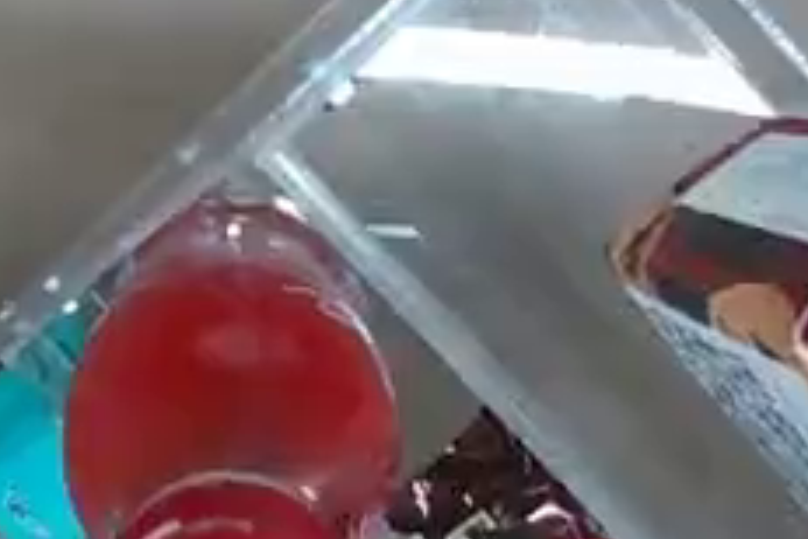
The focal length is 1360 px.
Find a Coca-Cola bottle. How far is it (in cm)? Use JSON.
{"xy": [229, 421], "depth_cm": 18.0}
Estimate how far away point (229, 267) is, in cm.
20.9
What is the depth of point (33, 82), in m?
0.39
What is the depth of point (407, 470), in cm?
31.3
